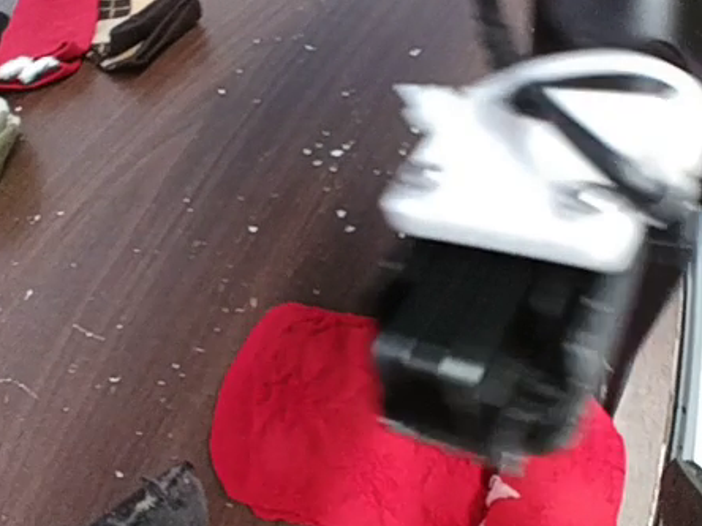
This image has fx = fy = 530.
Would a move to the left bring the gripper in line with the red fabric @ (304, 452)? (Y/N)

Y

How far must I push the gripper forward so the fingertips line up with the red fabric @ (304, 452)?

5.8 cm

